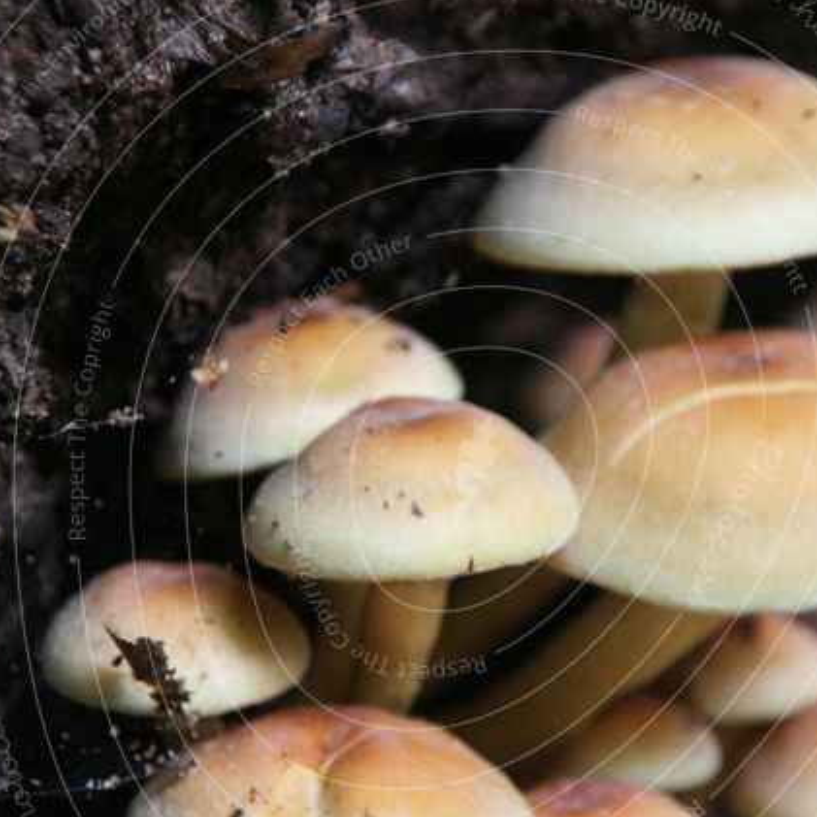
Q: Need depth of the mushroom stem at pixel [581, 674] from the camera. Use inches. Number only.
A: 7.8
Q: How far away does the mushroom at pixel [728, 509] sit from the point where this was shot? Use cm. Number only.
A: 17.7
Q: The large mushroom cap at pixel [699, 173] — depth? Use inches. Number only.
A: 7.2
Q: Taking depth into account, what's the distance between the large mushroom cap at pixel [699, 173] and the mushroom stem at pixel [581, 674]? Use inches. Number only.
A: 2.0
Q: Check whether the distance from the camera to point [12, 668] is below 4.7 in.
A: no
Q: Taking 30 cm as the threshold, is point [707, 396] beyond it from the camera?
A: no
